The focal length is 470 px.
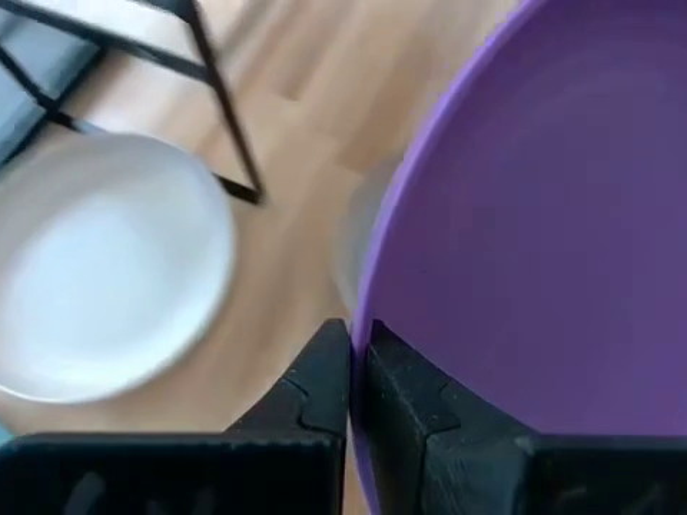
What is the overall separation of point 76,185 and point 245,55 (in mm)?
187

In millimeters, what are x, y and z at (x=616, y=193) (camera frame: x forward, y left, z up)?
(132, -75, 18)

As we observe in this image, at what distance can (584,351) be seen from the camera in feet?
0.470

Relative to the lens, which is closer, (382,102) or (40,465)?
(40,465)

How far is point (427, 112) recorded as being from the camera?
0.392 metres

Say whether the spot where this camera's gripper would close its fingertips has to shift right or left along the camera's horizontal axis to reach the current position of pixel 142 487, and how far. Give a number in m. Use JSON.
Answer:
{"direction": "left", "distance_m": 0.019}

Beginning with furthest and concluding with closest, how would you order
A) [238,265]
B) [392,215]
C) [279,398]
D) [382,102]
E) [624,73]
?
[382,102] → [238,265] → [624,73] → [392,215] → [279,398]

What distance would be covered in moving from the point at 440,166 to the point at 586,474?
7.9 cm

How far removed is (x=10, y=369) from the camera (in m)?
0.298

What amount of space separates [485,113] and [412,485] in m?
0.080

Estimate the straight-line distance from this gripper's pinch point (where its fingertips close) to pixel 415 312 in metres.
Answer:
0.016

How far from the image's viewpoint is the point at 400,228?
103 millimetres

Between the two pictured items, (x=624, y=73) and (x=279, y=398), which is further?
(x=624, y=73)

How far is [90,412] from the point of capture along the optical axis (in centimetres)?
29.1

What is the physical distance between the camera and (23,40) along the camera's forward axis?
39.5cm

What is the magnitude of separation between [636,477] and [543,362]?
10.7cm

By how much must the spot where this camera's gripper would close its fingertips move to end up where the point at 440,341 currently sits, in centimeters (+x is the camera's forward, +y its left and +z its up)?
(1.1, -2.1, -0.2)

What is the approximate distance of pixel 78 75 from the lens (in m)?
0.391

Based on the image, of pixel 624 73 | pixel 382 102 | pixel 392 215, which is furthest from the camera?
pixel 382 102

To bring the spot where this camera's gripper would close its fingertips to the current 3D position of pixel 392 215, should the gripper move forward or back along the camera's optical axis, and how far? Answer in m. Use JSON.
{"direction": "back", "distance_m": 0.018}

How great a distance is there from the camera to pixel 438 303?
0.387 feet

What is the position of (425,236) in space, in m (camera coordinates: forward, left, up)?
(0.111, -0.019, 0.005)

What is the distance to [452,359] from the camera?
124mm

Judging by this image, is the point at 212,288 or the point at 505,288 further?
the point at 212,288

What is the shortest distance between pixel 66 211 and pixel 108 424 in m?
0.167

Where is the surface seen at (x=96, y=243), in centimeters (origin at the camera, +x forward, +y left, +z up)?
(33.9, 18.7, 1.0)
